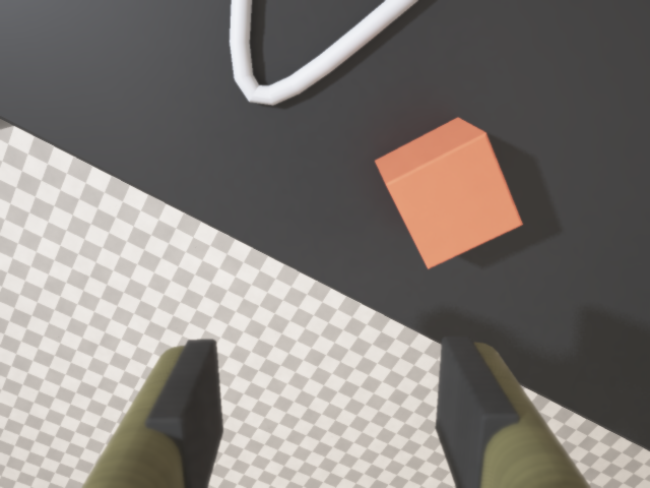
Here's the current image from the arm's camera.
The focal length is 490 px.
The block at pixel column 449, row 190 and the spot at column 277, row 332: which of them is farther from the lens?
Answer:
The spot at column 277, row 332.
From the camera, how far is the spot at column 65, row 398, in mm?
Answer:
Around 1366 millimetres.
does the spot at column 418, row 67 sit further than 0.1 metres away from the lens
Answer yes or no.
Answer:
Yes.
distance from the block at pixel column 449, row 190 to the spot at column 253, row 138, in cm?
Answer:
Around 7.5 centimetres.
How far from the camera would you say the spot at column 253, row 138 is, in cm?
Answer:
Around 18.3 centimetres.
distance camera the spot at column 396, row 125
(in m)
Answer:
Around 0.182 metres.
